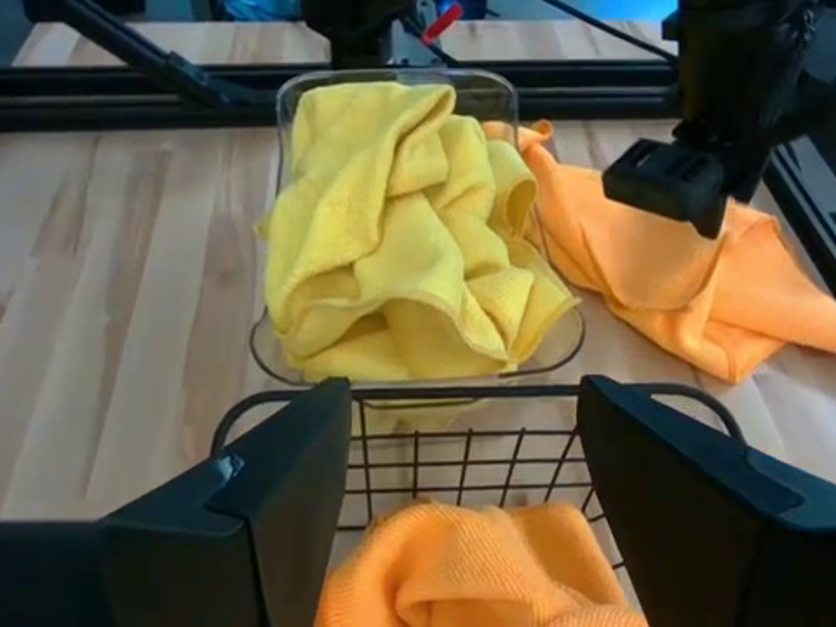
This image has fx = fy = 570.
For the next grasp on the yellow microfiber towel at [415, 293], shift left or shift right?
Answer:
Left.
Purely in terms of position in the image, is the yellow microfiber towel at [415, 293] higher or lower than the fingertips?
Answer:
Higher.
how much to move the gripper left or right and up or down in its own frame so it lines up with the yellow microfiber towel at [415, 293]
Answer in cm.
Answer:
1.5 cm to the left; 2.4 cm down.
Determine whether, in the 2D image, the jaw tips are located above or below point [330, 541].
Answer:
Above.
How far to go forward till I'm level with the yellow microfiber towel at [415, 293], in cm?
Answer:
13.6 cm.
